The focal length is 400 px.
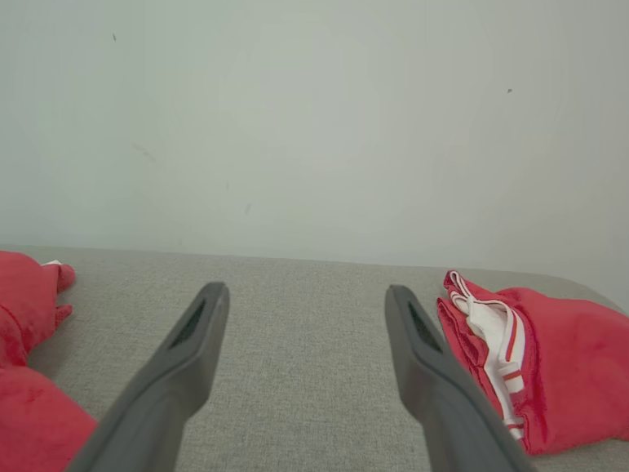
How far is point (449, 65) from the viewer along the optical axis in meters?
0.564

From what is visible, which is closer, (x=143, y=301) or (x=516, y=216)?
(x=143, y=301)

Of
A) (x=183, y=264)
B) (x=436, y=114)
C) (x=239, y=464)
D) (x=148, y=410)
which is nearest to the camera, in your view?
(x=148, y=410)

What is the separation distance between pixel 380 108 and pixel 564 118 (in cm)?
26.7

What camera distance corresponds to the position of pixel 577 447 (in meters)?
0.251

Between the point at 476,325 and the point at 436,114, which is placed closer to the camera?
the point at 476,325

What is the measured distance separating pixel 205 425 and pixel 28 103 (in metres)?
0.609

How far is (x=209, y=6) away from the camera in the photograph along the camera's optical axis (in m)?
0.548

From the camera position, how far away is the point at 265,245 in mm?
683

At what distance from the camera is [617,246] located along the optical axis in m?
0.656

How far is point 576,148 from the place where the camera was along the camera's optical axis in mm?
598

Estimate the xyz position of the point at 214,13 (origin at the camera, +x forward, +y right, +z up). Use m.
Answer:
(0.551, -0.138, 0.305)

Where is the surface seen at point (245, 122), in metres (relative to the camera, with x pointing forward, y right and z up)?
(0.606, -0.104, 0.169)

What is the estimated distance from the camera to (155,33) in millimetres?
562

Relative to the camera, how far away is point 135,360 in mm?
292

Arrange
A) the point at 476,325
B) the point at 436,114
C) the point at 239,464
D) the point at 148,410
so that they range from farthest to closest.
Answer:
1. the point at 436,114
2. the point at 476,325
3. the point at 239,464
4. the point at 148,410

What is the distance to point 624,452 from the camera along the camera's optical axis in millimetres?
252

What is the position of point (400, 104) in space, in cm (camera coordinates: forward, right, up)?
(58.7, 12.4, 19.0)

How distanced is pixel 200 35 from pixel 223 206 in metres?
0.252

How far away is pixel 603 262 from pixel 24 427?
78.5 centimetres

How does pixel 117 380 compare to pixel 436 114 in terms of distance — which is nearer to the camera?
pixel 117 380

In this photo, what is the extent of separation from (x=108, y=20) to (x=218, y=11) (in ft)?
0.518

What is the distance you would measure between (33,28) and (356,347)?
0.633 m
